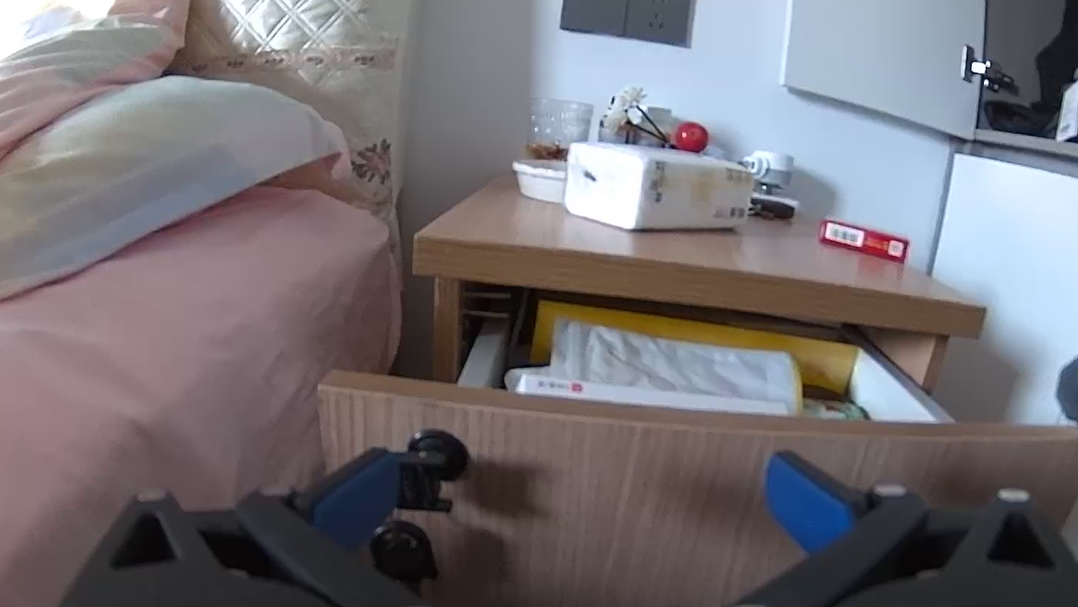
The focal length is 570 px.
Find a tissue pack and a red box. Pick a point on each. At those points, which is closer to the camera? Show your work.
Tissue pack: pixel (657, 186), depth ≈ 40.4 cm
Red box: pixel (863, 241), depth ≈ 48.1 cm
Compare the depths: 40.4 < 48.1
Closer: tissue pack
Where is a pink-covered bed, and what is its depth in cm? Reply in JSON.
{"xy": [154, 303], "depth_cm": 25.1}
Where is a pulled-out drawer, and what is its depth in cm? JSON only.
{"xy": [702, 429], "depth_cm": 20.6}
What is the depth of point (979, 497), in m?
0.22
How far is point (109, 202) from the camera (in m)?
0.25
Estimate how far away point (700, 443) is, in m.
0.21
